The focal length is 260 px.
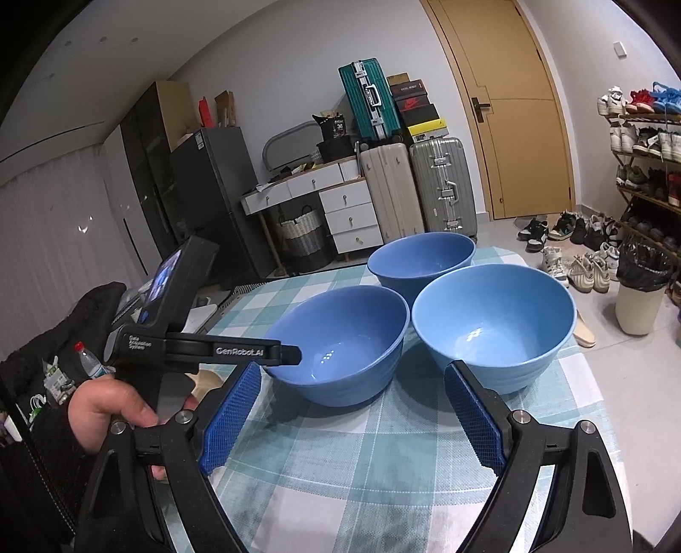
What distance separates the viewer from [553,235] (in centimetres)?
130.4

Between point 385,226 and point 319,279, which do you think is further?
point 385,226

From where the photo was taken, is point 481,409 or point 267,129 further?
point 267,129

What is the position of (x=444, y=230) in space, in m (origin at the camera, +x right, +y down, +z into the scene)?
(0.608, -0.427, 1.609)

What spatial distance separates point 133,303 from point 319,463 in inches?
69.32

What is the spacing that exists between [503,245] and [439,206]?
1.641ft

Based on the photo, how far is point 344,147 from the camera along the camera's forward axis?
1.537 metres

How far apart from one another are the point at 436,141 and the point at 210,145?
167.2 centimetres

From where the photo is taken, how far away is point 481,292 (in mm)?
291

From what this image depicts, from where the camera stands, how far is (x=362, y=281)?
1.809 feet

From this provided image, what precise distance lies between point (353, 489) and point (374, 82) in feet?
6.096

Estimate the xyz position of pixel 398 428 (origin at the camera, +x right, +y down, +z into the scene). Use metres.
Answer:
(0.046, 0.132, 0.234)

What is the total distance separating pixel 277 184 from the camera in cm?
169.2

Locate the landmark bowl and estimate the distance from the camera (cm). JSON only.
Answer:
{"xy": [341, 340], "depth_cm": 34.5}

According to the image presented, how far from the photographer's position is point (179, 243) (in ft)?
7.157

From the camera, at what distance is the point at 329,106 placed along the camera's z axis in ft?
5.619

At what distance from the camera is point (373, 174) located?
1534 mm

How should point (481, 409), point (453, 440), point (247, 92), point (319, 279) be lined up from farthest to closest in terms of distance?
point (247, 92) → point (319, 279) → point (453, 440) → point (481, 409)
